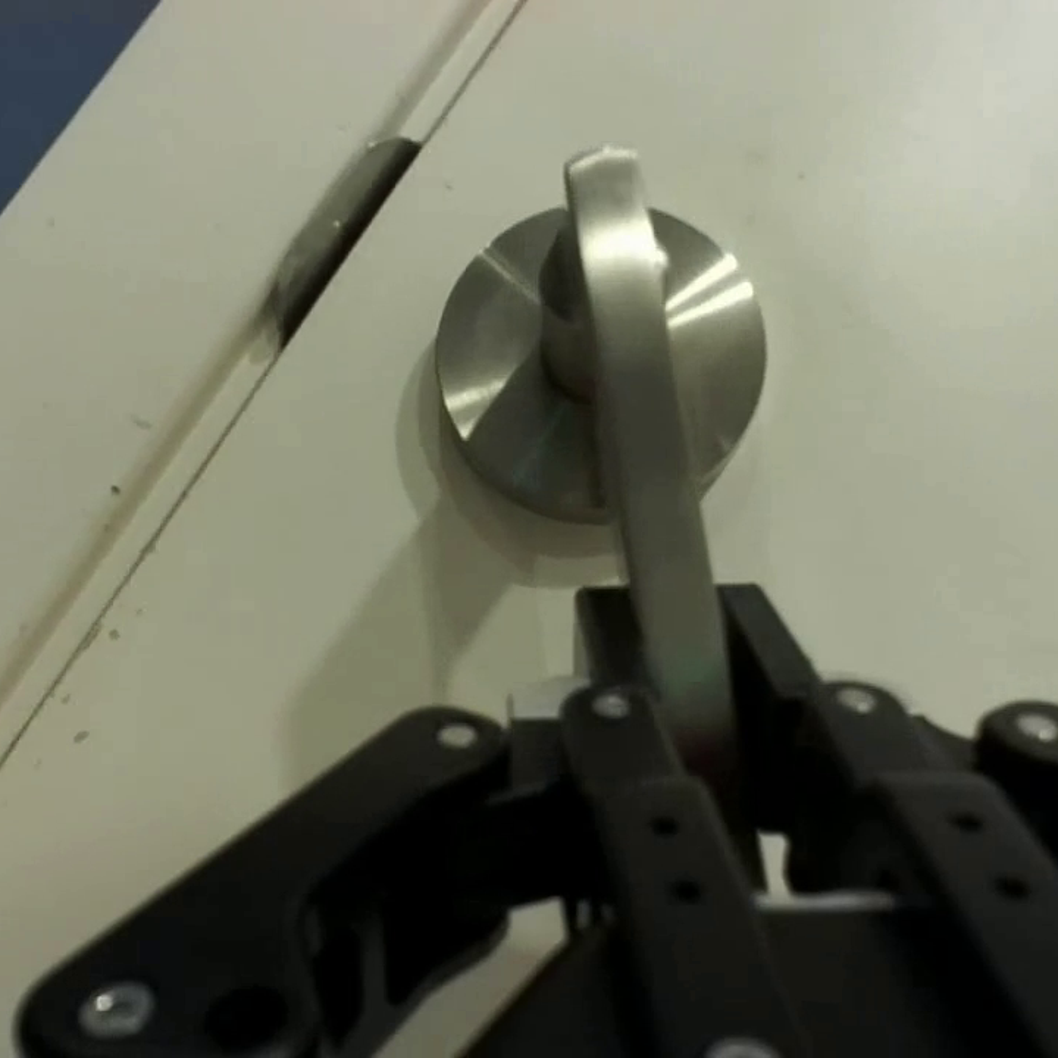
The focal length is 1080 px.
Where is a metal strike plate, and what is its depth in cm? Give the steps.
Pixel: (347, 235)
Edges: (269, 323), (396, 135)
Span in pixels = sqrt((396 - 269)**2 + (323 - 135)**2) = 227 px
Real span ~ 5.3 cm
Distance = focal length * real span / span in pixels = 1080 * 5.3 / 227 = 25.2 cm
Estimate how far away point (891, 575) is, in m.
0.22
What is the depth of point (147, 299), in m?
0.24
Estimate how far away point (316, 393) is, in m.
0.25
